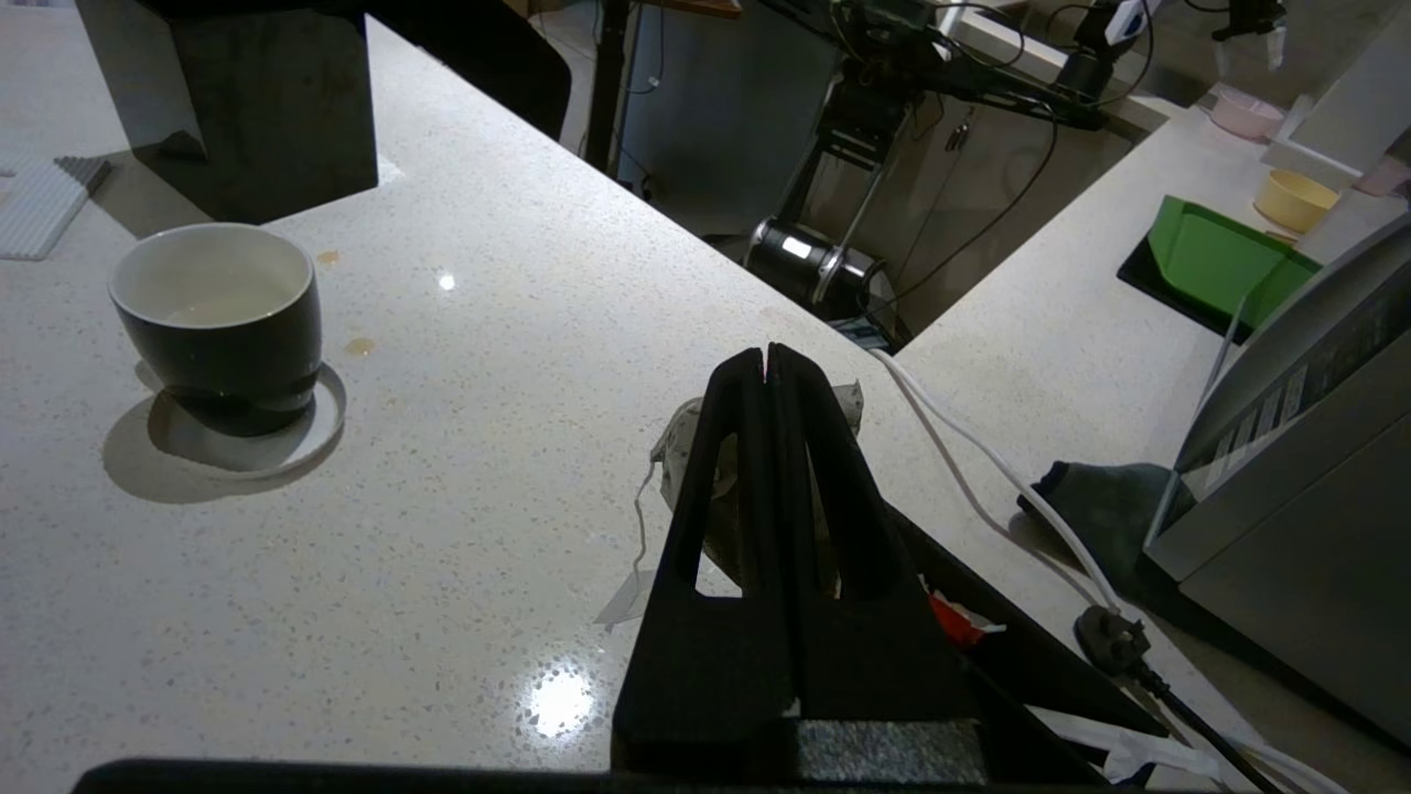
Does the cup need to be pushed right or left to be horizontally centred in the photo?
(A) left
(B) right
B
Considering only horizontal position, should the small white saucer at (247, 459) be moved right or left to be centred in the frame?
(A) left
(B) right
B
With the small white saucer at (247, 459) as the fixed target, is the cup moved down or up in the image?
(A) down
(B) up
A
